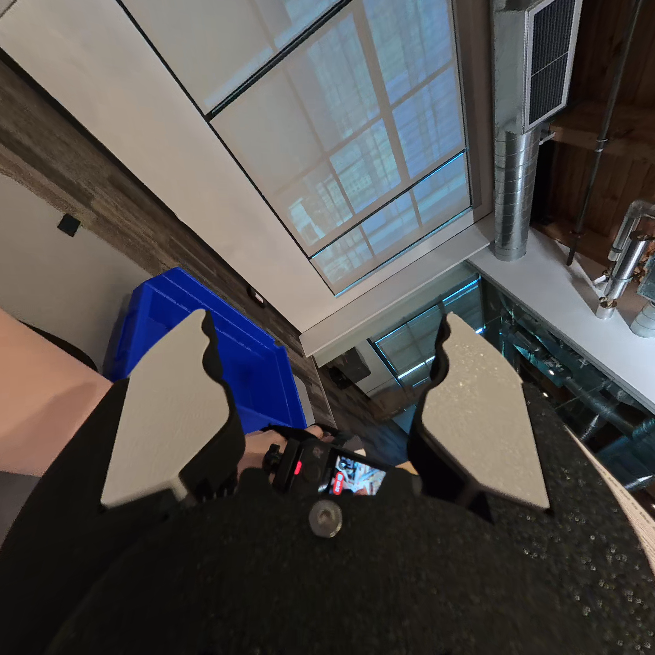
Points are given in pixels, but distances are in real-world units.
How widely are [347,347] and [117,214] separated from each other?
288.8 cm

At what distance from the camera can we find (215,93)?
6.724ft

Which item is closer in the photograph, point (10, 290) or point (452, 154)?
point (10, 290)

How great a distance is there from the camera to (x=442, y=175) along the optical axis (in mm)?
3067

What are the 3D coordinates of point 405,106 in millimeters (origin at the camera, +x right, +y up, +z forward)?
(707, 2008, 2502)

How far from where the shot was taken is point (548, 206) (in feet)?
10.609

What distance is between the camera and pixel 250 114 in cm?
220.2

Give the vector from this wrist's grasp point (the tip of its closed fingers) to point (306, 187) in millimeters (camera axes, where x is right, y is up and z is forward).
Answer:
(-203, 1372, 2575)

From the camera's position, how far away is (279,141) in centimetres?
238.4

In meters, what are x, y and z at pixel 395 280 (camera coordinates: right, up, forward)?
(0.907, 0.618, 3.645)

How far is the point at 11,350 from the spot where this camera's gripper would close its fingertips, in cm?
18.6

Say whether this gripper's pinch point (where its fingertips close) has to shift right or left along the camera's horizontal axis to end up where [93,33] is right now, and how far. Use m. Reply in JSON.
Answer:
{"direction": "left", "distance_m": 1.410}

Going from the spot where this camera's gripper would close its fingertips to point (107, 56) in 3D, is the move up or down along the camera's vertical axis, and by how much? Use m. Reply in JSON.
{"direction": "up", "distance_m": 1.703}

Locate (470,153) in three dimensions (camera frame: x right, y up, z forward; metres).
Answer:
(1.511, 1.839, 2.908)

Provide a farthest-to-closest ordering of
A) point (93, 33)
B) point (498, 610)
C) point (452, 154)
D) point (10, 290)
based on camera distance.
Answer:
point (452, 154) > point (93, 33) > point (10, 290) > point (498, 610)

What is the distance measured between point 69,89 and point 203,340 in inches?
110.27

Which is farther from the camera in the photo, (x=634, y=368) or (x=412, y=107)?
(x=412, y=107)

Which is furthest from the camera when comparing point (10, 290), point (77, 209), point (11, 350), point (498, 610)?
point (77, 209)

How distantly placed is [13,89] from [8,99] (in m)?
0.160

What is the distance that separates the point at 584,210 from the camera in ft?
7.617

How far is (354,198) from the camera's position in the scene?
2.942 metres

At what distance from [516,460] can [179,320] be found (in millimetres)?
510

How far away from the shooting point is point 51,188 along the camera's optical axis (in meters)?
1.416

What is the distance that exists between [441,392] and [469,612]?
0.048 metres

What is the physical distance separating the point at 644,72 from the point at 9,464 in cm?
342.2

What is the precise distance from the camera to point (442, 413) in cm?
7.3

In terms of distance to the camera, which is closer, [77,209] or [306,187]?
[77,209]
